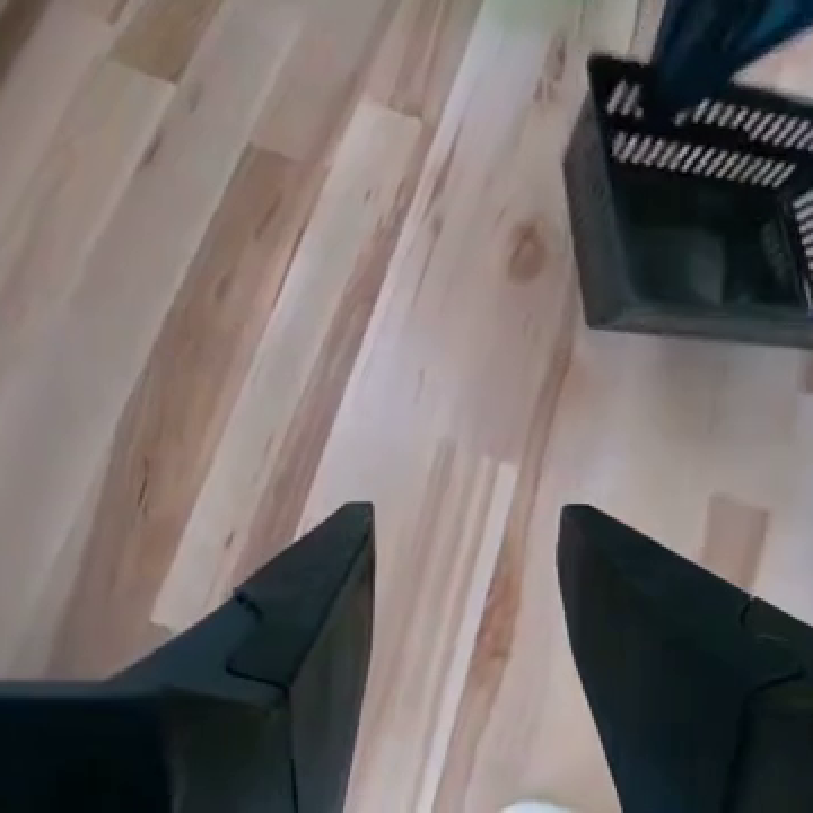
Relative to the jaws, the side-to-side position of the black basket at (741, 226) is 16.9 centimeters to the right.
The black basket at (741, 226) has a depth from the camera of 40.0 centimeters.
